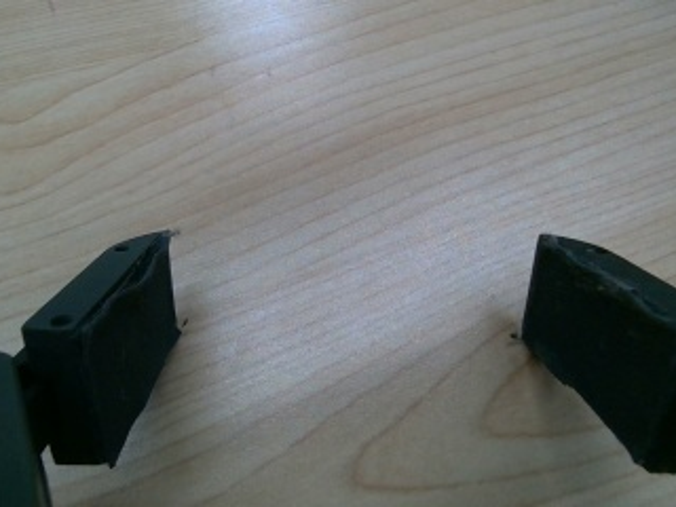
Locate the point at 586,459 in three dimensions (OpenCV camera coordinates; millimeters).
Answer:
(49, 41, 95)

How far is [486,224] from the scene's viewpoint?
11.8 cm

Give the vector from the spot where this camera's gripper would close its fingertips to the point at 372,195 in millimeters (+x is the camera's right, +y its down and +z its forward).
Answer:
(7, -17, 8)

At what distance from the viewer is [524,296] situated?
0.110 meters

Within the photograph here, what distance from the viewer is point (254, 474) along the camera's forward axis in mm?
89

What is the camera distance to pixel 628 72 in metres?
0.145

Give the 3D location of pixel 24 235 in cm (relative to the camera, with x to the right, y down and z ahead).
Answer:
(-7.8, -0.5, 10.8)

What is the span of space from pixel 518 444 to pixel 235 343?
0.062 m

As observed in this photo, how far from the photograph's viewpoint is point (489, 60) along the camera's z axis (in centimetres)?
14.4

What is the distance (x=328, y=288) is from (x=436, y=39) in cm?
9.2

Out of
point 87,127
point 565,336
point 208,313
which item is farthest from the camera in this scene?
point 87,127

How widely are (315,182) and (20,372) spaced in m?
0.079

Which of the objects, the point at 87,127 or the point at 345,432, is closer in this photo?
the point at 345,432

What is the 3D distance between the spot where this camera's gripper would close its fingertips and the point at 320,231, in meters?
0.010

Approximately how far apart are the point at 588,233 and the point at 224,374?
9.4 cm

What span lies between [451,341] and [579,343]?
0.097ft

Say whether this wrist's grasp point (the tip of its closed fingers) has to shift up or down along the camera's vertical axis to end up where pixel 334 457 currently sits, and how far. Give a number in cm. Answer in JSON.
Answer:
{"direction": "down", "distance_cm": 3.9}

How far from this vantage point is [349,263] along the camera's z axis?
4.36 inches

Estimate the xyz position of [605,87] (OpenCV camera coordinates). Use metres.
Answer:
(0.079, -0.049, 0.142)

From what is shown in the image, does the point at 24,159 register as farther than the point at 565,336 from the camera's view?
Yes

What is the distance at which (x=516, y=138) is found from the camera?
131 mm

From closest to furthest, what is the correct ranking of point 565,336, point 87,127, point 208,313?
point 565,336 → point 208,313 → point 87,127

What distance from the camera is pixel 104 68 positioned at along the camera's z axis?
0.443 ft

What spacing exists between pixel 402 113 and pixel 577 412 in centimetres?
8.7

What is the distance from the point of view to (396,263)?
0.111 metres

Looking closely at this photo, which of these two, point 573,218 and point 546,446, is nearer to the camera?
point 546,446

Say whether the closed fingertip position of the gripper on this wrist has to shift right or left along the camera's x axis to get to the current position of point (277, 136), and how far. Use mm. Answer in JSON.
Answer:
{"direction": "left", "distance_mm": 18}
